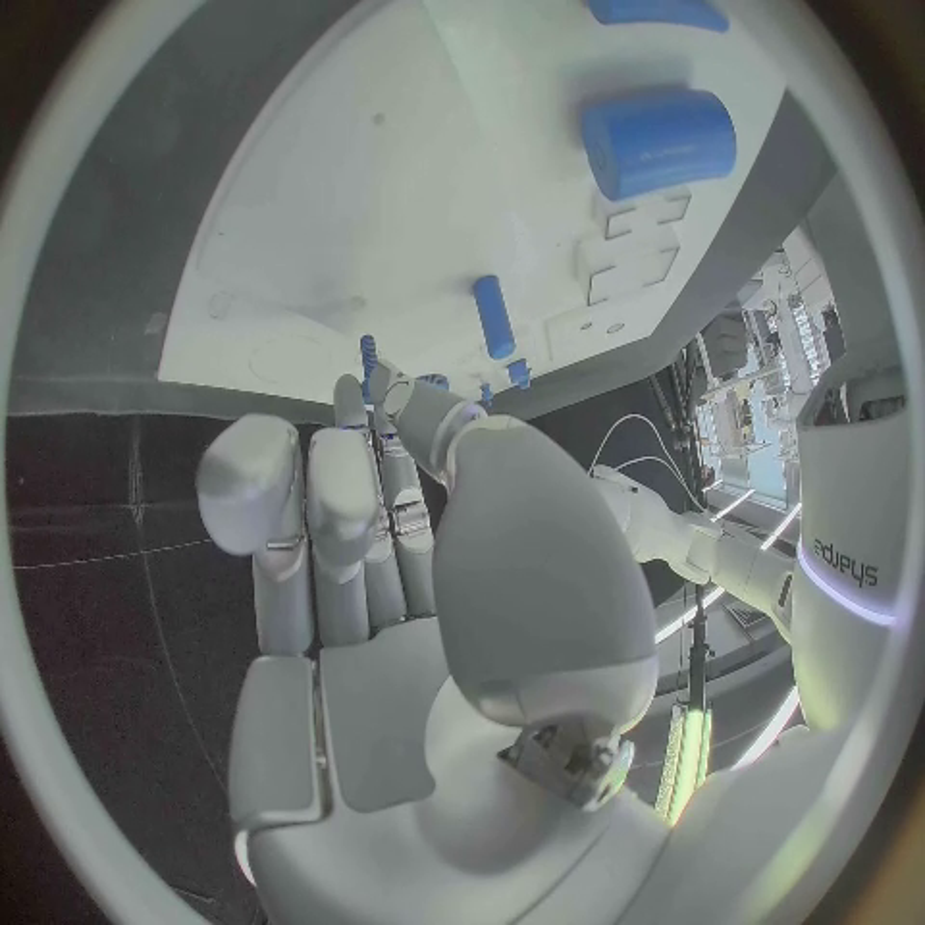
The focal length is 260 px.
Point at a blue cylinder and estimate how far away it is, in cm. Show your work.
Position in the image: (492, 313)
Edge pixels: (484, 279), (504, 357)
Size in the image = √((504 − 484)² + (357 − 279)²) = 81 px
True size ≈ 4.1 cm
Distance from the camera = focal length × true size / size in the image = 260 × 4.1 / 81 = 13.2 cm
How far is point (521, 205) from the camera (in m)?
0.10
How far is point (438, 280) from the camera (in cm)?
14.4
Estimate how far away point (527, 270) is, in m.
0.15
